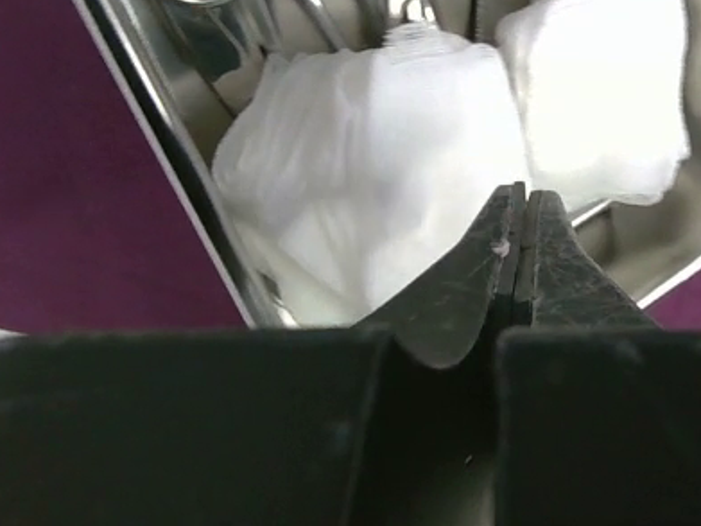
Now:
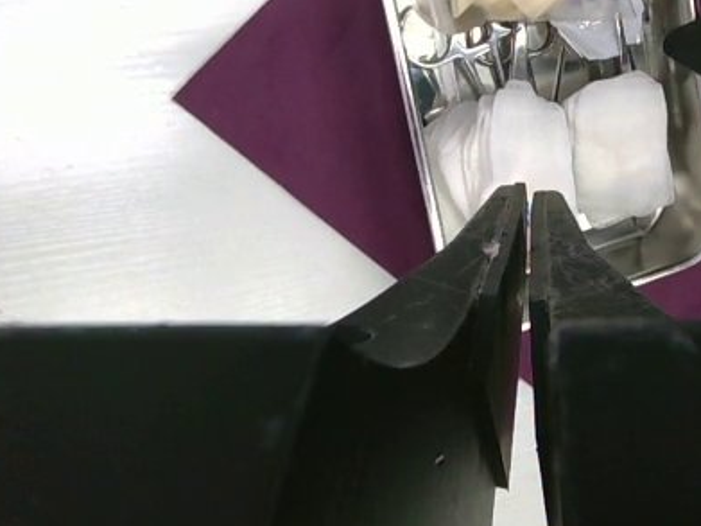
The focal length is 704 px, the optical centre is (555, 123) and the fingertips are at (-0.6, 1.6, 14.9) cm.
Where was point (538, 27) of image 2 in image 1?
out of view
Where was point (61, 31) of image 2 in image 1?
out of view
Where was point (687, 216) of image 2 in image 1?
[689, 181]
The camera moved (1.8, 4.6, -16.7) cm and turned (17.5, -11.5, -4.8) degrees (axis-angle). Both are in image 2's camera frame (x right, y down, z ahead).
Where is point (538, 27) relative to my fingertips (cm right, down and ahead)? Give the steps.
Match in image 1: out of view, so can't triangulate
Depth by eye: about 35.4 cm
Right of the camera = (x - centre x) * depth / focal length = (538 - 555) * 35.4 / 704 = -0.9 cm
Down from the camera = (y - centre y) * depth / focal length = (27 - 123) * 35.4 / 704 = -4.8 cm
From the fingertips = (right, down, depth) - fingertips = (-0.9, -4.8, 35.4) - (-0.6, 1.6, 14.9) = (-0.3, -6.4, 20.5) cm
Would the fingertips close on that exact spot? no
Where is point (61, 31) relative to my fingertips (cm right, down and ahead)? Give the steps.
Match in image 1: out of view, so can't triangulate
Depth by eye: about 28.0 cm
Right of the camera: about -19.9 cm
Down from the camera: about -3.7 cm
From the fingertips = (right, down, depth) - fingertips = (-19.9, -3.7, 28.0) - (-0.6, 1.6, 14.9) = (-19.3, -5.3, 13.1) cm
Would the fingertips close on that exact spot? no
